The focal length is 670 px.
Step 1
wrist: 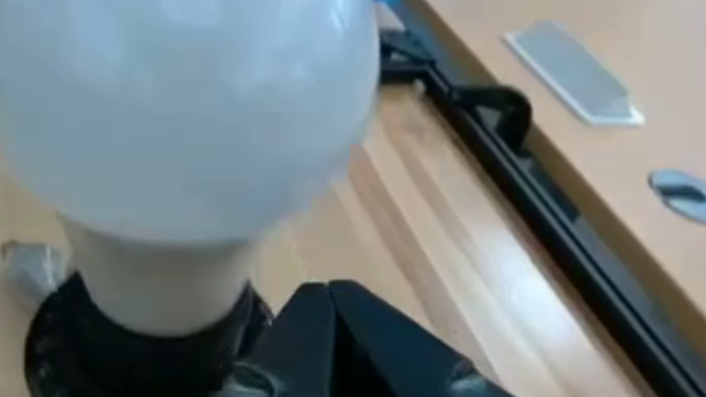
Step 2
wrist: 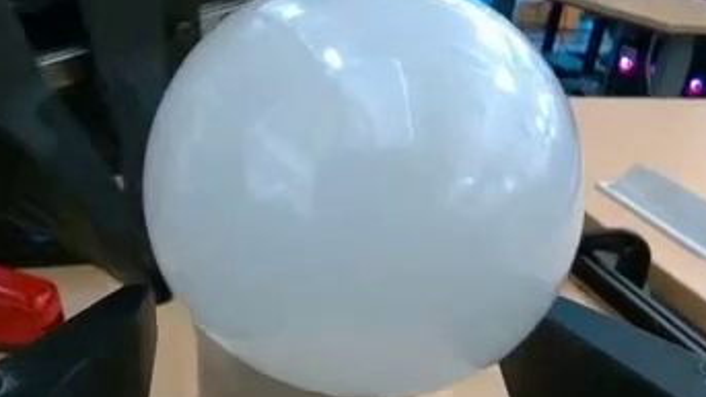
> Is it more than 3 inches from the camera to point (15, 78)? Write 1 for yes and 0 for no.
1
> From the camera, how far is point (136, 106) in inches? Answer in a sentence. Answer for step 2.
Seen from the camera, point (136, 106) lies at a depth of 5.6 inches.
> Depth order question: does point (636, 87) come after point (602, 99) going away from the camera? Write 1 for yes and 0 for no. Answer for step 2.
1
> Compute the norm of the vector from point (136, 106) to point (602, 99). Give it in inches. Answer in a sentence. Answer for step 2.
distance from point (136, 106) to point (602, 99) is roughly 47.1 inches
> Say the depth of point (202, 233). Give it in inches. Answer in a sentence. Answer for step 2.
The camera sees point (202, 233) at a depth of 3.4 inches.
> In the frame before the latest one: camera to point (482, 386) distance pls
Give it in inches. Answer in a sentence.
The depth of point (482, 386) is 2.9 inches.
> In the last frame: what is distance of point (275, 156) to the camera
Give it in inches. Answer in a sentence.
The camera is separated from point (275, 156) by 3.3 inches.
